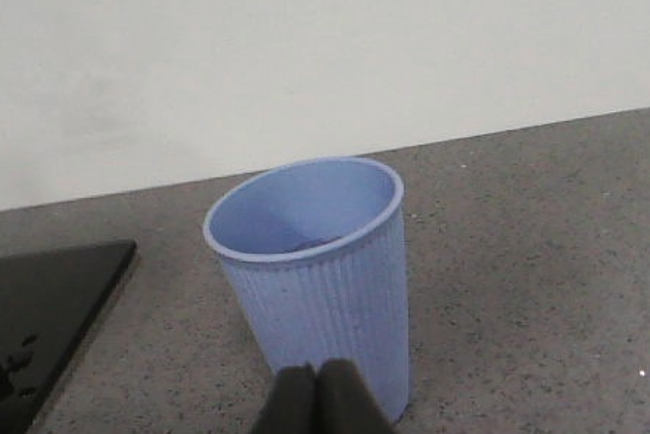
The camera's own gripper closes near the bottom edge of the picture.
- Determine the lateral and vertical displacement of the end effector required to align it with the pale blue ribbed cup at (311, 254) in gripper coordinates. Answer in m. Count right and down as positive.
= (-0.003, 0.030)
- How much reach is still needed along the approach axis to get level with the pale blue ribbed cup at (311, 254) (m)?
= 0.135
